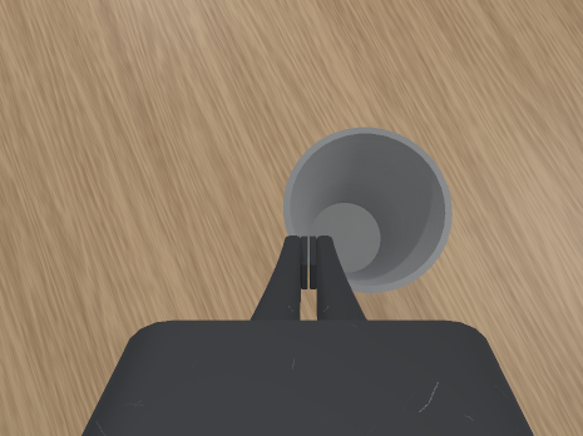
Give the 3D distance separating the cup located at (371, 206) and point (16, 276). ~224 mm.
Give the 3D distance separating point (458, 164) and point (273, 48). ~152 mm.
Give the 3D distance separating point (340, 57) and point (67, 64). ~190 mm.
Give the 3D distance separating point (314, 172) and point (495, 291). ~150 mm.
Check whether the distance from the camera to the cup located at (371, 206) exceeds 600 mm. Nope.
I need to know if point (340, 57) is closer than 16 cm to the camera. Nope.
